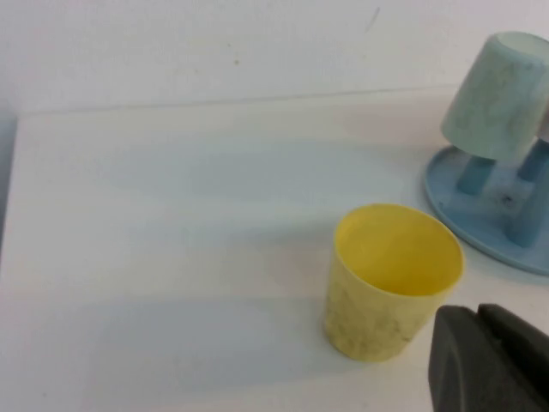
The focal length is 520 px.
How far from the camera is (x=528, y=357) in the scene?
89 mm

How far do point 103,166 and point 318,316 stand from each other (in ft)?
0.87

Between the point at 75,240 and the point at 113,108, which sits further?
the point at 113,108

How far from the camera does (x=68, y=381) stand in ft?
1.11

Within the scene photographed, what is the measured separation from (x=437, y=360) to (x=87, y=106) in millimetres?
563

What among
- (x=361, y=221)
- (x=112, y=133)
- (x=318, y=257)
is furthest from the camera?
(x=112, y=133)

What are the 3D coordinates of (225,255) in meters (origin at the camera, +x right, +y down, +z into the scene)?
(-0.038, 0.035, 0.424)

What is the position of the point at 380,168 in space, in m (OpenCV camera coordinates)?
(0.110, -0.044, 0.522)

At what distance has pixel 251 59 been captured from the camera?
1.965 feet

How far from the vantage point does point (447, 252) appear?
0.32 meters

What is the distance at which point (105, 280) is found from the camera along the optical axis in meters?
0.40

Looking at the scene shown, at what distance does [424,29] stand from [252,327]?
0.43m

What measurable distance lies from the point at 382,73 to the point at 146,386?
1.555ft

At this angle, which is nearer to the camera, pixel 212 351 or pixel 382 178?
pixel 212 351

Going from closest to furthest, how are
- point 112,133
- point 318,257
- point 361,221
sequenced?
point 361,221 → point 318,257 → point 112,133

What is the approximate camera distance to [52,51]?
0.55 m

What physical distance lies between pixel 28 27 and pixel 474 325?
557 millimetres

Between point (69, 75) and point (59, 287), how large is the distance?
0.908 ft

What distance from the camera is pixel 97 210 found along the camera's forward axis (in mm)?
460

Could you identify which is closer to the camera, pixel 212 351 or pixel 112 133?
pixel 212 351

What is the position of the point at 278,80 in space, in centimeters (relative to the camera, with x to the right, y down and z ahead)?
(0.9, -15.9, 62.2)

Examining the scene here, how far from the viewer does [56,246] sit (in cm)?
42.6

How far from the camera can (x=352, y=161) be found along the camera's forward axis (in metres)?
0.53
